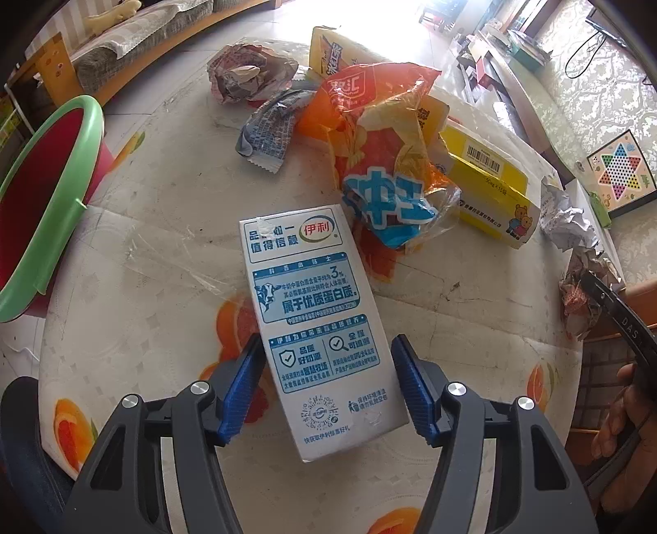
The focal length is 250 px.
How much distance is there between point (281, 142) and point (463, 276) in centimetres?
15.9

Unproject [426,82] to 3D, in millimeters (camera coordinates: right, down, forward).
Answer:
(55, -111, 105)

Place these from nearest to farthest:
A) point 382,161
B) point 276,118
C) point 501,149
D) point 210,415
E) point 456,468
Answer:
point 456,468 < point 210,415 < point 382,161 < point 276,118 < point 501,149

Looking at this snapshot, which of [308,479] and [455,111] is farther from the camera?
[455,111]

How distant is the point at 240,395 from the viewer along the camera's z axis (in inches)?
3.22

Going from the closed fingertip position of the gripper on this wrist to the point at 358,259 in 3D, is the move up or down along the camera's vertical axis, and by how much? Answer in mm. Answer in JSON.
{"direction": "up", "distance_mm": 42}

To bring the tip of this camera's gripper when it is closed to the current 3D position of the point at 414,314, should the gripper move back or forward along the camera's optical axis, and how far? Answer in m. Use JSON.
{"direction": "forward", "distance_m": 0.021}

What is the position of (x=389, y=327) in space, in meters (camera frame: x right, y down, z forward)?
(0.036, 0.031, 0.147)

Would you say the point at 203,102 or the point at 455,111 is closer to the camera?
the point at 203,102

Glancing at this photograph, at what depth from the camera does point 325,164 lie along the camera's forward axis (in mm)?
170

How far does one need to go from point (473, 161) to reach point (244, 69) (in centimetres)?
19.1

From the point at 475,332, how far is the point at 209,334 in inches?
6.86

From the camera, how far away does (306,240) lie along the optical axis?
0.359 feet

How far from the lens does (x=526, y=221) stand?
0.157 meters

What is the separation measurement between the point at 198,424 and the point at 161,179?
166 millimetres

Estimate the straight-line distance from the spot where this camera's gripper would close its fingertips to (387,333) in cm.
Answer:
3.8

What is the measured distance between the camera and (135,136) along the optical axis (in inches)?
5.84

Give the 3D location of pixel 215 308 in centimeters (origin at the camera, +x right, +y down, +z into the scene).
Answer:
(-6.4, 1.8, 13.1)

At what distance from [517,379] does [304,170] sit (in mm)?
236

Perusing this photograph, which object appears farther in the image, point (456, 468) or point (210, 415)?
point (210, 415)

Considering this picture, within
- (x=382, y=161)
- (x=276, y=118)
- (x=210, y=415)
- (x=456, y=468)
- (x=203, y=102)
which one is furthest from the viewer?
(x=203, y=102)

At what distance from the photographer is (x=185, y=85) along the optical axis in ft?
0.568

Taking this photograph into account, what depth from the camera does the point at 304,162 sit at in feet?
0.550

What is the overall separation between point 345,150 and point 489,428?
140mm

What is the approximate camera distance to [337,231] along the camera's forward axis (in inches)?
4.48

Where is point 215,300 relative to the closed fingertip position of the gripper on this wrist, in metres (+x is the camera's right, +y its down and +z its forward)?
(-0.064, -0.022, 0.002)

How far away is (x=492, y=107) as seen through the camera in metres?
0.704
